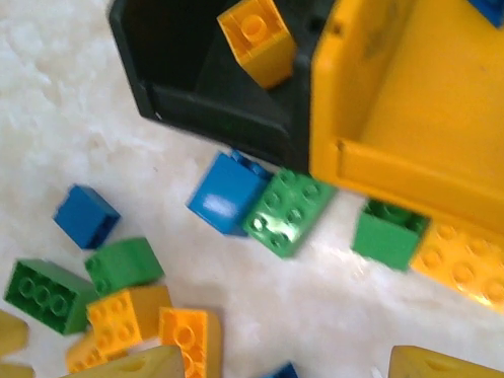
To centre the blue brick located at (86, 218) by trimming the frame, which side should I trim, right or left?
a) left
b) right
b)
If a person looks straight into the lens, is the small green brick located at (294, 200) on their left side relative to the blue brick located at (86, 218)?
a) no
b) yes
b)
